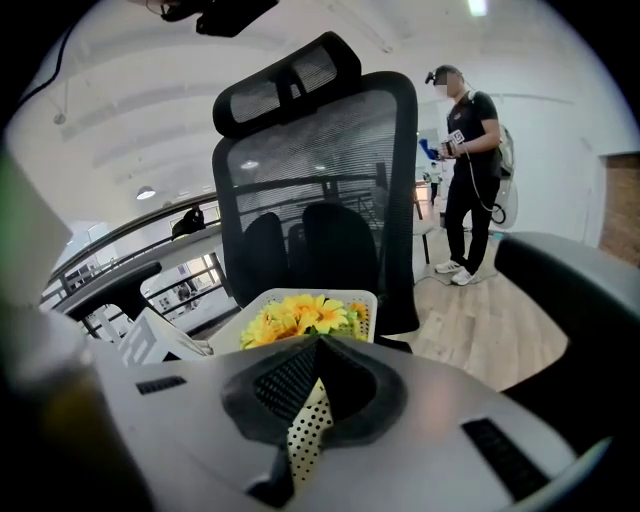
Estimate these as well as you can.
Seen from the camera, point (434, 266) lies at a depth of 135.9 centimeters.
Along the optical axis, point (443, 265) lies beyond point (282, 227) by 99.7 centimeters.
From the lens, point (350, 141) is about 23.5 centimeters away.
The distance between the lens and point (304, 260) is 30.7 centimeters.
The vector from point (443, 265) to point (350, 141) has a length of 162.5 centimeters.
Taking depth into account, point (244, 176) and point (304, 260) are 25.3 centimeters apart.
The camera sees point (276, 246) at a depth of 32.0 centimeters.
